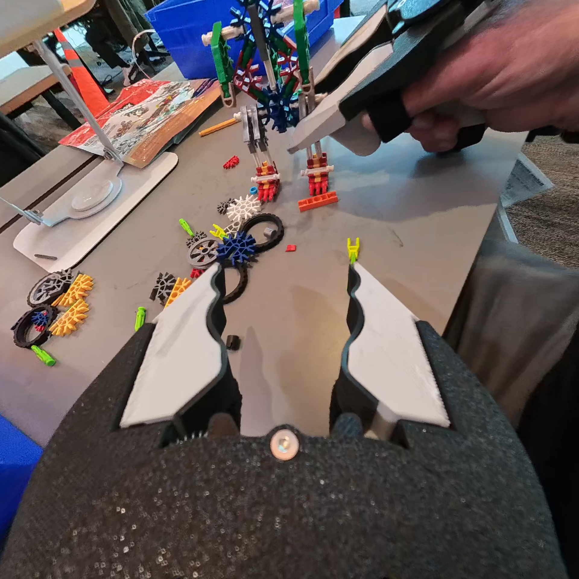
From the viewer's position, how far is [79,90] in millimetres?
2510

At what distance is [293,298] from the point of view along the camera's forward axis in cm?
19.6

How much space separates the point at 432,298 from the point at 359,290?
0.09m

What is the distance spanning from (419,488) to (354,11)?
3802mm

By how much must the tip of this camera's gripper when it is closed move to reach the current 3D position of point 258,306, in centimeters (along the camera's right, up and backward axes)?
(-2.5, -2.9, -4.8)

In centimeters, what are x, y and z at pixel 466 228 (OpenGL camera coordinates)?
(13.8, 4.8, -18.9)

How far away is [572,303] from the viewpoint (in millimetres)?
209

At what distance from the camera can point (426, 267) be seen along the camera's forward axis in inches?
7.14

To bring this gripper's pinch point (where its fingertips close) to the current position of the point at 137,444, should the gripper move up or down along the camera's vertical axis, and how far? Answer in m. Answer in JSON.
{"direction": "down", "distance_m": 0.051}

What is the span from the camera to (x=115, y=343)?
0.706 feet

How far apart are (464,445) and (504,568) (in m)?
0.02

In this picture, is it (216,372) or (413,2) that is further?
(413,2)

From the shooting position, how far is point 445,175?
22.0cm

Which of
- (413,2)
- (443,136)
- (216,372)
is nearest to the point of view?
(216,372)

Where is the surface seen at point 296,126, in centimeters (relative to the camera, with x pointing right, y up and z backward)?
(0.6, 14.0, -20.9)

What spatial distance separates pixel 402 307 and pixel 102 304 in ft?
0.90

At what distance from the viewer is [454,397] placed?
0.06 m

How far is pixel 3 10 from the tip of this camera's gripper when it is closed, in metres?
0.33

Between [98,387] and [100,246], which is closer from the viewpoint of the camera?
[98,387]

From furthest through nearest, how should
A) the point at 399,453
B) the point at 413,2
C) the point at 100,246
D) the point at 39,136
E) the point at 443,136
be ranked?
1. the point at 39,136
2. the point at 100,246
3. the point at 443,136
4. the point at 413,2
5. the point at 399,453

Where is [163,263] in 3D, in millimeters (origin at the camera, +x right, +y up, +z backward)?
(-131, 27, -253)

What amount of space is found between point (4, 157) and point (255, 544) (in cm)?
157.3

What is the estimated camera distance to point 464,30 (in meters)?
0.13

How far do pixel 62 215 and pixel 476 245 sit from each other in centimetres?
49.1

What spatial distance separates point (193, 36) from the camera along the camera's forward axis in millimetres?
431

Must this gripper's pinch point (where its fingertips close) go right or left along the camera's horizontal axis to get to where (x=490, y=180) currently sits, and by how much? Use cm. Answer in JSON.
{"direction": "right", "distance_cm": 17.0}
